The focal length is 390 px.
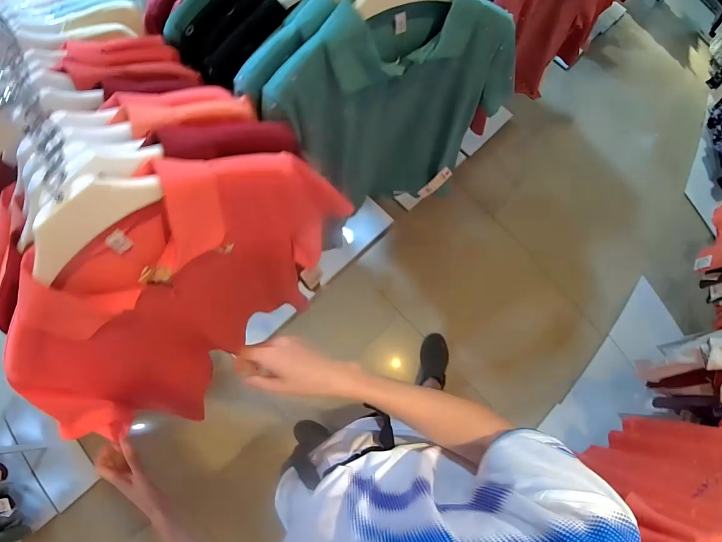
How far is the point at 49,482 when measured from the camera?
47.33 inches

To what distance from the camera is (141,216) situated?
12.24 inches

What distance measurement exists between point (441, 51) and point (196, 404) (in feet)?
2.560

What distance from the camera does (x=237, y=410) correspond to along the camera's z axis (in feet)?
4.294

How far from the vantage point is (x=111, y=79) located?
346mm

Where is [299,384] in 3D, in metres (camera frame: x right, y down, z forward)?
(-0.073, 0.140, 0.453)

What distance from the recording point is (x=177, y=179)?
291mm

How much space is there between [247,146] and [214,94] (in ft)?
0.291

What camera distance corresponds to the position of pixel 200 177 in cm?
30.6

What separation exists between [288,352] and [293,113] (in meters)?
0.287

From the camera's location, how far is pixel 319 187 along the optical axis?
0.434 meters

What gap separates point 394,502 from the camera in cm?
33.4

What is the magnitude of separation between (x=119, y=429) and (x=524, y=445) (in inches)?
19.18

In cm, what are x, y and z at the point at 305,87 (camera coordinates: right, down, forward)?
(-5.9, -20.9, 39.8)

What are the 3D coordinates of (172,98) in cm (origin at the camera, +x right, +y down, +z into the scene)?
(-19.7, -18.4, 34.3)

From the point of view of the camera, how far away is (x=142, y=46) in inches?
15.31

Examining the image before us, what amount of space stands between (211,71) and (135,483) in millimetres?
541

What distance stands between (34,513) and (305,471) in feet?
6.501
